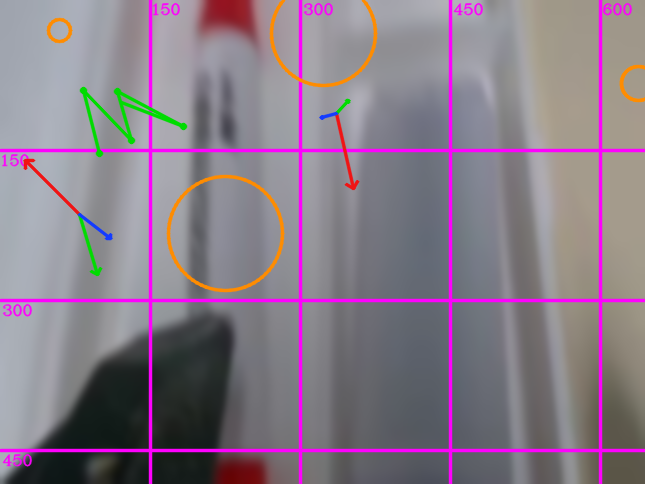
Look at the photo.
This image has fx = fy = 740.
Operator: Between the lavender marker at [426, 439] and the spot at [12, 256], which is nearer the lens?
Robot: lavender marker at [426, 439]
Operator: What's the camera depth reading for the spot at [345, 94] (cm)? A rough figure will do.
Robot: 16
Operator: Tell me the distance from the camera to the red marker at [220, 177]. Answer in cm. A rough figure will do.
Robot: 15
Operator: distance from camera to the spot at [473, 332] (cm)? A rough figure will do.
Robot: 13
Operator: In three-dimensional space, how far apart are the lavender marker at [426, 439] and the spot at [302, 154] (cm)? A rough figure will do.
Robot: 6
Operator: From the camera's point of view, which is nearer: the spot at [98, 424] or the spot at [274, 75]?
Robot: spot at [98, 424]
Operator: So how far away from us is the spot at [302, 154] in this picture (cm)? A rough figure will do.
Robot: 15
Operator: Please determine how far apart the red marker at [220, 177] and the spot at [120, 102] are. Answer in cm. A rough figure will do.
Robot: 3
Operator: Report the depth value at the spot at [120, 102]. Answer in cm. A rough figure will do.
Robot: 16
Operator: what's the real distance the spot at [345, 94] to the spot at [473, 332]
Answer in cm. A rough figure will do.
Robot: 6
